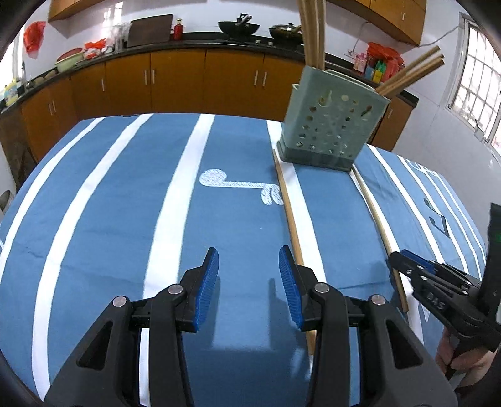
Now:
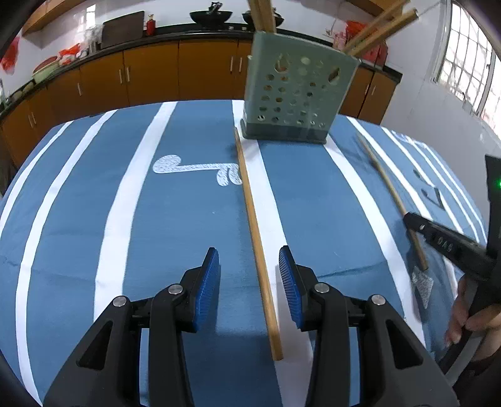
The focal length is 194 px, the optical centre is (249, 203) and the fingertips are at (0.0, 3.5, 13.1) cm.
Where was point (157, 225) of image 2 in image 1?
[209, 235]
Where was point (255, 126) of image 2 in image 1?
[293, 150]
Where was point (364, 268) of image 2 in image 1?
[379, 283]
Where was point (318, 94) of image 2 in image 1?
[351, 128]
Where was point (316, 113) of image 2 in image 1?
[346, 144]
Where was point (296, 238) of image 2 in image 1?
[329, 256]
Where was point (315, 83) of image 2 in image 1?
[350, 117]
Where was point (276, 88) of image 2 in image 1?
[316, 119]
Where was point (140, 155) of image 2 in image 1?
[184, 165]
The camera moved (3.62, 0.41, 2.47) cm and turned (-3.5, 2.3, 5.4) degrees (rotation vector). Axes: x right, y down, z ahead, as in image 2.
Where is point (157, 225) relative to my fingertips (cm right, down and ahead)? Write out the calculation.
Match in image 1: (209, 235)
Lens distortion: too large to triangulate
Depth by eye: about 15.0 cm
Right of the camera: about -7.8 cm
Down from the camera: about 1.9 cm
From the fingertips = (right, down, depth) - fingertips = (-7.8, 1.9, 15.0) - (0.0, 3.5, 13.1) = (-7.8, -1.6, 1.9) cm
Between the fingers? no
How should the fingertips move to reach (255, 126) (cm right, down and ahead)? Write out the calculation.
Match in image 1: (293, 150)
Lens distortion: too large to triangulate
Depth by eye: about 23.7 cm
Right of the camera: about 0.7 cm
Down from the camera: about -10.0 cm
From the fingertips = (right, down, depth) - fingertips = (0.7, -10.0, 23.7) - (0.0, 3.5, 13.1) = (0.7, -13.5, 10.6) cm
Between the fingers? no
